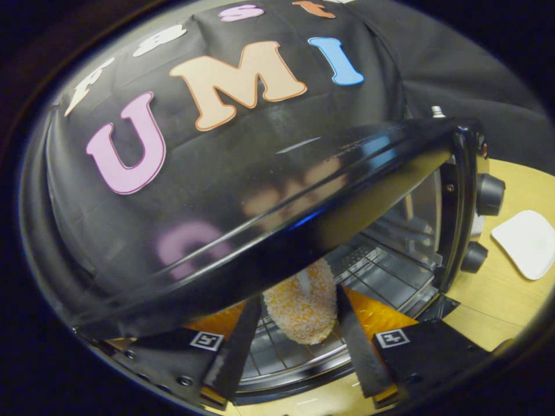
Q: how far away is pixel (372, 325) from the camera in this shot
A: 6.7 centimetres
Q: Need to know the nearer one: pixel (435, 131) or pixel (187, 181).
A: Pixel (435, 131)
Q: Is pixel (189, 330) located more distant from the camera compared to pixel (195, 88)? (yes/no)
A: No
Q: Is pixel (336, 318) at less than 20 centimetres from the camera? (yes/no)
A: Yes
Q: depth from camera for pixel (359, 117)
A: 54.5 centimetres
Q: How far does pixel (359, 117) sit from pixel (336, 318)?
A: 68.0 centimetres
